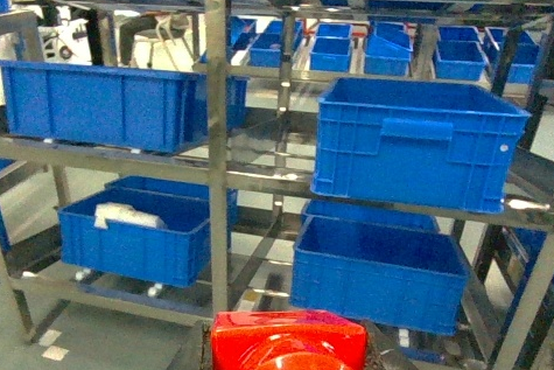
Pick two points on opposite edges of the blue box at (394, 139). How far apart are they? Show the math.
True size ≈ 30.7 cm
Opposite edges: (317, 131), (512, 152)
Size in the image = sqrt((512 - 317)^2 + (152 - 131)^2) = 196 px
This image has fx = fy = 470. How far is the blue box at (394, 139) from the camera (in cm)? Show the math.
Depth = focal length * true size / size in the image = 470 * 30.7 / 196 = 73.6 cm
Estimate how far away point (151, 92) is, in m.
1.01
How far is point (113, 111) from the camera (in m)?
1.05
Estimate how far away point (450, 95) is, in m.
1.05
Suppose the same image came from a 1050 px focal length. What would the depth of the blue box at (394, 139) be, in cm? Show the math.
Depth = focal length * true size / size in the image = 1050 * 30.7 / 196 = 164.5 cm
